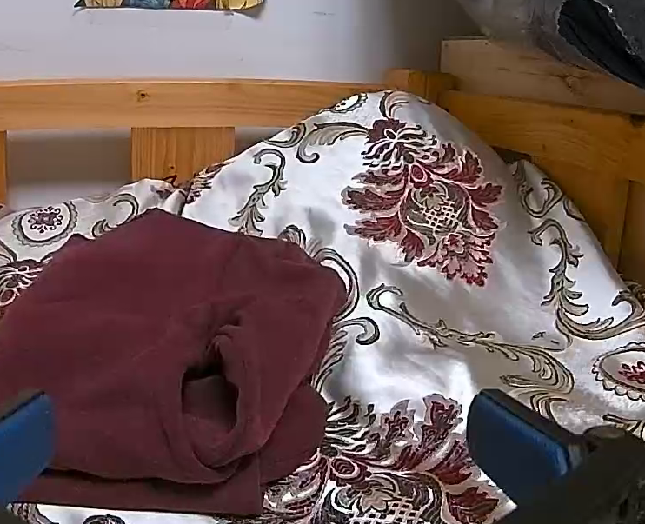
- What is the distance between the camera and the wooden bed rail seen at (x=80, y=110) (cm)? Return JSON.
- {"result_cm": 66.0}
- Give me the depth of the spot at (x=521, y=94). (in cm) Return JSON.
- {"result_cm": 67.7}
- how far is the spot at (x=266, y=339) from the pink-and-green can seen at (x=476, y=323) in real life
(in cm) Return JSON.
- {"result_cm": null}
